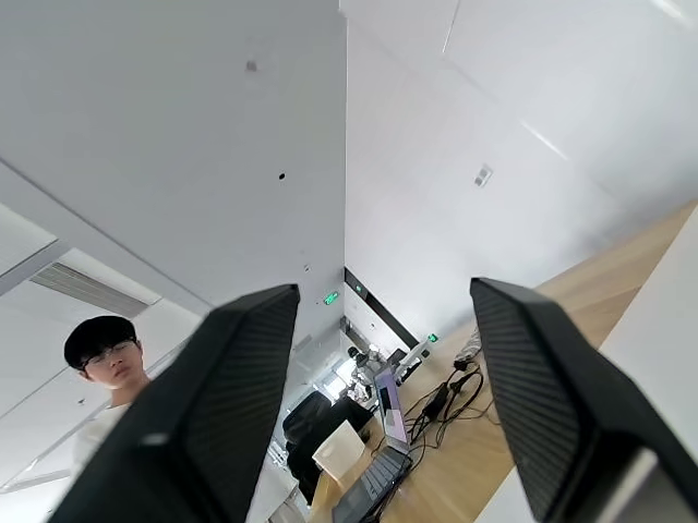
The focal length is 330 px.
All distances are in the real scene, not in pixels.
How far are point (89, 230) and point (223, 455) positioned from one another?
152.1 centimetres

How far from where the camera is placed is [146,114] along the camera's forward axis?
1079 mm

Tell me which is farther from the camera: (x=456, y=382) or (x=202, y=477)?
(x=456, y=382)

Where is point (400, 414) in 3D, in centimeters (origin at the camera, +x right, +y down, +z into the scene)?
(11.3, 37.7, 91.8)

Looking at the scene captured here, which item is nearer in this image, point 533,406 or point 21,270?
point 533,406

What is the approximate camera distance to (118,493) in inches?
1.87

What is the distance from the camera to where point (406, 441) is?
2.805 ft

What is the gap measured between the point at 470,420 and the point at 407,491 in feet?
0.641

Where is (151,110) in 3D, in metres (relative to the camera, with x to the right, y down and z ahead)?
(-0.684, -0.552, 1.079)

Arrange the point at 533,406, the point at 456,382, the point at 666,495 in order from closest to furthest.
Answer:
the point at 666,495, the point at 533,406, the point at 456,382

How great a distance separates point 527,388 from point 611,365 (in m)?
0.016

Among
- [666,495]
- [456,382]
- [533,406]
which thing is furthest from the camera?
[456,382]

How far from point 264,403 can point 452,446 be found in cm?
69.5

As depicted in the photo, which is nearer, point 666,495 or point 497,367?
point 666,495

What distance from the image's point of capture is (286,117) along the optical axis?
4.800 feet

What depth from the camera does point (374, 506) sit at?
71.7 centimetres

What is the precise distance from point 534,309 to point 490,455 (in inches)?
22.51

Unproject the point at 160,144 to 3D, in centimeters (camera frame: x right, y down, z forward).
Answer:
(-70.8, -48.0, 117.3)

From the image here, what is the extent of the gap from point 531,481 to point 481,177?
1.347 m

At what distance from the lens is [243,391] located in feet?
0.238

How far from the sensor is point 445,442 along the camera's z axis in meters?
0.708

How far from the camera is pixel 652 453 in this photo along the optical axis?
46mm

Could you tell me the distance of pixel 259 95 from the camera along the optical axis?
130.4 cm
